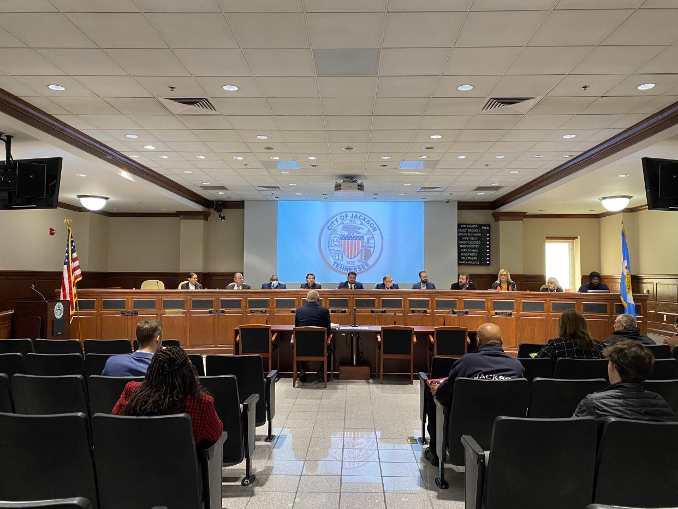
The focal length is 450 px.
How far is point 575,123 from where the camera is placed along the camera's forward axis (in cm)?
645

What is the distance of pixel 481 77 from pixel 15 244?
1048 cm

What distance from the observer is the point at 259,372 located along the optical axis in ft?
12.5

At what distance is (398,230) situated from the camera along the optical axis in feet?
41.8

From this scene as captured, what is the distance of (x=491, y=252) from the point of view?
13.6 meters

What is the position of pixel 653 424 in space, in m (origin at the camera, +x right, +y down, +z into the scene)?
(1.32, 0.71, 1.90)

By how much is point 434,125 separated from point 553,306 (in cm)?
436

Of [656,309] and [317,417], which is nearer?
[317,417]

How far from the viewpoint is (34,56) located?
4547mm

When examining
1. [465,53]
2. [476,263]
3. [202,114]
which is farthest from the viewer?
[476,263]

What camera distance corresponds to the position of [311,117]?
249 inches

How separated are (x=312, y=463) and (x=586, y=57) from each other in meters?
4.61

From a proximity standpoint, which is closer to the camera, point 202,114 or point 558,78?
point 558,78

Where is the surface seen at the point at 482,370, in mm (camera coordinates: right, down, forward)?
(966, 776, 3043)

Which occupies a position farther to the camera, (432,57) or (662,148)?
(662,148)

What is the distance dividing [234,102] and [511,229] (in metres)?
9.94

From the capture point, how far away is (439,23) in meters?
3.96

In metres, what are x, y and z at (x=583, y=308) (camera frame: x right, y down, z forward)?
(4.55, 1.00, 8.42)

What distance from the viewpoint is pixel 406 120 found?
252 inches

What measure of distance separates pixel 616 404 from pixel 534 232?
1272cm

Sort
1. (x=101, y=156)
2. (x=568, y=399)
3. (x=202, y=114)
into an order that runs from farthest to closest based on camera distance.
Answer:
(x=101, y=156), (x=202, y=114), (x=568, y=399)

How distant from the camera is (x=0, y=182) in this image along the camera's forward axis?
6.05 meters

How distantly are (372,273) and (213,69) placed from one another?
8471 millimetres
